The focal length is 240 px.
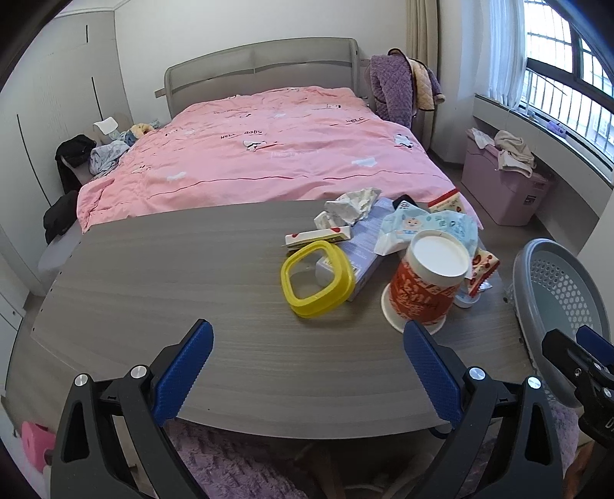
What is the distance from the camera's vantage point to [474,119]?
1.354m

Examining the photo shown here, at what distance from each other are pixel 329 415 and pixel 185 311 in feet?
0.595

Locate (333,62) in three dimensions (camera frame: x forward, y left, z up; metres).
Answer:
(1.532, -0.226, 1.780)

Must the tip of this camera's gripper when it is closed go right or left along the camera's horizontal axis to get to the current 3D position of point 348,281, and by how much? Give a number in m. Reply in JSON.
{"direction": "right", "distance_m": 0.036}

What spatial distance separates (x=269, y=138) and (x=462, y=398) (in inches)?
37.31

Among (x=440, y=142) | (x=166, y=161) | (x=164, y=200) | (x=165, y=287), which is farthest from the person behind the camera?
(x=440, y=142)

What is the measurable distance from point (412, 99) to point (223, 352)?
5.173 ft

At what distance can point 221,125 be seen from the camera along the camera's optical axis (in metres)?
1.104

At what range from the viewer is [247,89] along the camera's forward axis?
5.531ft

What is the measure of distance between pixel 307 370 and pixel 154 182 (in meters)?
0.797

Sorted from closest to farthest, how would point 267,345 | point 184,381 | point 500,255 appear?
point 184,381 → point 267,345 → point 500,255

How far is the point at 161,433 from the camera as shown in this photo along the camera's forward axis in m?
0.042

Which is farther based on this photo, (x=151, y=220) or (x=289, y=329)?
(x=151, y=220)

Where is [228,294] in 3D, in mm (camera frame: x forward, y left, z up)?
(246, 87, -35)

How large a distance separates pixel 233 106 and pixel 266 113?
0.564 meters

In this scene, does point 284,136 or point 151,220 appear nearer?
point 151,220

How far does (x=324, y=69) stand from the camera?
1.581 meters

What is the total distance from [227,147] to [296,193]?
0.467 meters

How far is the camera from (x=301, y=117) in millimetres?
1045

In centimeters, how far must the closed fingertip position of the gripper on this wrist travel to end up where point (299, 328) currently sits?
9.1

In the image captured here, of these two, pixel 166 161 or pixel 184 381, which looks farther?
pixel 166 161

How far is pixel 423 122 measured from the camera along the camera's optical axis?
172.4 cm

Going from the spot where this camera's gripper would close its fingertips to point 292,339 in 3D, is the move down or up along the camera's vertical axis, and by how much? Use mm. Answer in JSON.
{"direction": "down", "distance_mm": 36}

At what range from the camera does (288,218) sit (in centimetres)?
32.7

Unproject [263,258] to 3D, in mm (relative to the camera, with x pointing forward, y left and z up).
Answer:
(279, 53, 5)

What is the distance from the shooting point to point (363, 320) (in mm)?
218

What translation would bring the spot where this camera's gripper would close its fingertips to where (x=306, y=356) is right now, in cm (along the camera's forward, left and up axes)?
(6.7, 0.1, -4.8)
